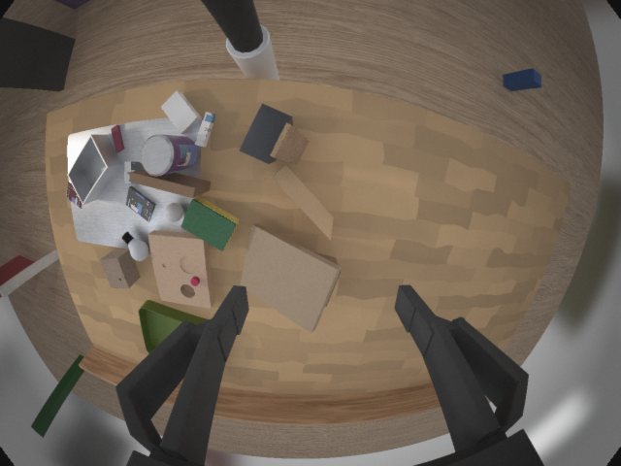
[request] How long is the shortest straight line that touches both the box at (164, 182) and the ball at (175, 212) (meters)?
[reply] 0.040
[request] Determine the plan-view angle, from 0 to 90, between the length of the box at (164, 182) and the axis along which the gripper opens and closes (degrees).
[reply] 17
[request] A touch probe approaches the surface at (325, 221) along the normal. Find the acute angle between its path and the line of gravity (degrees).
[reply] 75
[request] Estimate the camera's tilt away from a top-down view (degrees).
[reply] 20
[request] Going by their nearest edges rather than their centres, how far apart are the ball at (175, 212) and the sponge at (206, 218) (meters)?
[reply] 0.011
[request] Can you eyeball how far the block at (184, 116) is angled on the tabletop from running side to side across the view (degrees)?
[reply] 53
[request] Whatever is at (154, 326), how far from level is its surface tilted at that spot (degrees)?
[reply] 0
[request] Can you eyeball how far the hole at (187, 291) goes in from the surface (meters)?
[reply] 0.022
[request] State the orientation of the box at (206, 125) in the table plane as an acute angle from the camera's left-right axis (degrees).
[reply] 68
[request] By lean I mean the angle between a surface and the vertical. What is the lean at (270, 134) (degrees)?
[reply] 90
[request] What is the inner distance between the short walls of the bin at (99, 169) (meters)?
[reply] 0.136
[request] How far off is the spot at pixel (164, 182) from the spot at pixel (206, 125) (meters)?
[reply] 0.138
